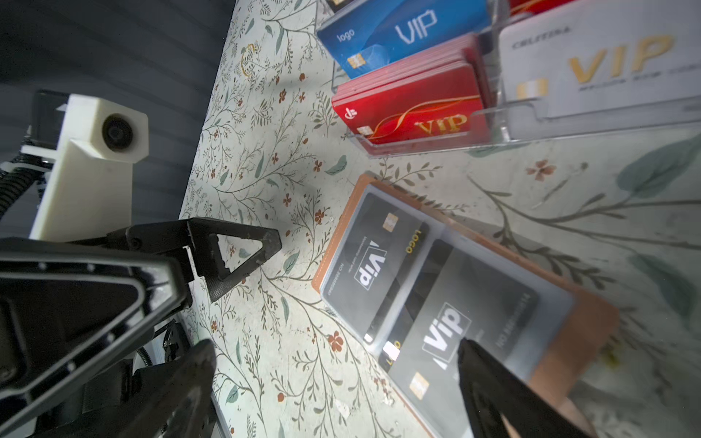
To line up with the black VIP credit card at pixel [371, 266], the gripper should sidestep right.
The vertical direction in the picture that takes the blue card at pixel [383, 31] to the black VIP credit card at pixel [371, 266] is down.
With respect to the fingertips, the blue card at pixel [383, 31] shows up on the right side of the frame.
